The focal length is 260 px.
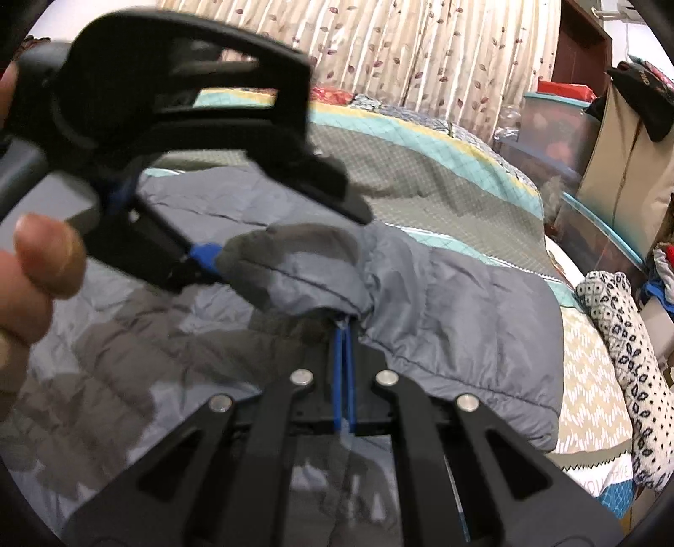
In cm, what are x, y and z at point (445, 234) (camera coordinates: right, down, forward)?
(19.0, -6.2, 43.5)

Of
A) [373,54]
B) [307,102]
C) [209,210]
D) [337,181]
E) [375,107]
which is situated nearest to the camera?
[307,102]

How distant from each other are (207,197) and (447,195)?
0.483m

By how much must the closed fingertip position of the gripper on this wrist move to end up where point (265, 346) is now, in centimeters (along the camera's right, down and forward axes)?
(-5.6, 2.1, 5.2)

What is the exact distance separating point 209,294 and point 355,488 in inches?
7.31

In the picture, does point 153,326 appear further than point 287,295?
Yes

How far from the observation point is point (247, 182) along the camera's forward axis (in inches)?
13.61

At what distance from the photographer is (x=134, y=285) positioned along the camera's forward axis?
0.189m

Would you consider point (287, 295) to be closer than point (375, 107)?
Yes

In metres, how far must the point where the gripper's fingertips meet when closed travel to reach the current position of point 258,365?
0.076

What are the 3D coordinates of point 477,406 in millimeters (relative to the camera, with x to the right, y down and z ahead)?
(42, 42, 62)

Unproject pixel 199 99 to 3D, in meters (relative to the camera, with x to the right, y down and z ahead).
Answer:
(-0.407, -0.491, 0.551)

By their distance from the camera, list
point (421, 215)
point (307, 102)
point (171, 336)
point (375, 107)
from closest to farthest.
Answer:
1. point (307, 102)
2. point (171, 336)
3. point (421, 215)
4. point (375, 107)

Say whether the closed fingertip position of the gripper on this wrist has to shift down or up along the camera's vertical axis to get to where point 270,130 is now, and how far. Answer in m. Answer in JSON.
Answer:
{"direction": "up", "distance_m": 0.082}

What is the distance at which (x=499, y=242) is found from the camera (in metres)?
0.466

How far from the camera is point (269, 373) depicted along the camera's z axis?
0.162 meters

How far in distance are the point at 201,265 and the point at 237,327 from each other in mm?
72

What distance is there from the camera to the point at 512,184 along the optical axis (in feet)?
1.755

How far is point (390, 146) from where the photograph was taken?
1.692 feet

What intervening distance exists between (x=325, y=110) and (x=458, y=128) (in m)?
0.377

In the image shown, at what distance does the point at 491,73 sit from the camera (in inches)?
33.98

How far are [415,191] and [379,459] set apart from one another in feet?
1.700

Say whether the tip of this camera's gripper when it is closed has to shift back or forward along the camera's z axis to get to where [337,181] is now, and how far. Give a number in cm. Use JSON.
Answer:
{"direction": "back", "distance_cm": 3.0}

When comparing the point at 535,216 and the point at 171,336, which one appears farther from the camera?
the point at 535,216

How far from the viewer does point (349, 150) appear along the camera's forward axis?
0.513 m

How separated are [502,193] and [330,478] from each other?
0.663 m

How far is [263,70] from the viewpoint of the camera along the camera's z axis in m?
0.060
